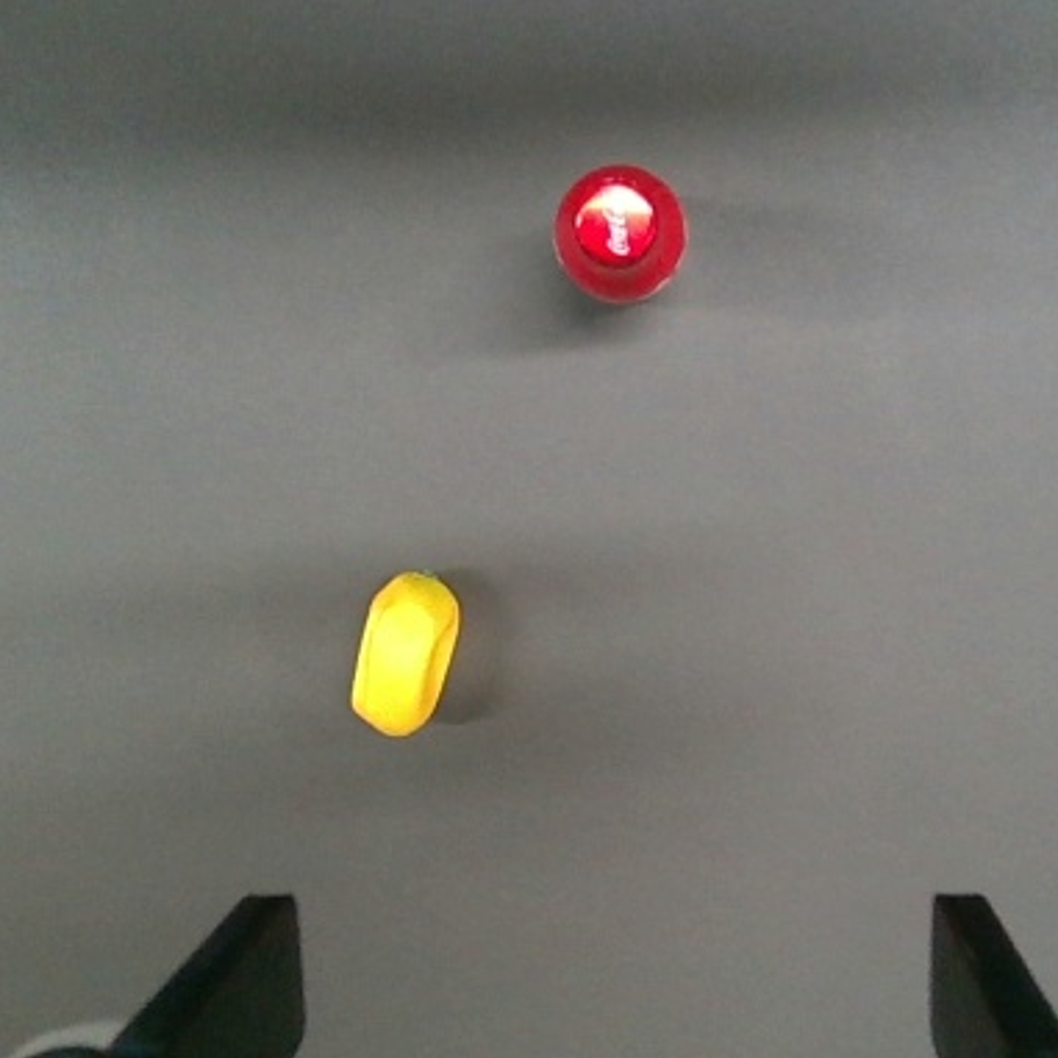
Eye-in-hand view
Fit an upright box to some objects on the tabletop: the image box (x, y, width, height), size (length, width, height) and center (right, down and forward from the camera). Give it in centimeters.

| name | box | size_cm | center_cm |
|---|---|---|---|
| yellow block | [353, 572, 108, 164] | [7.7, 4.2, 4.3] | [-5.9, 5.9, 54.7] |

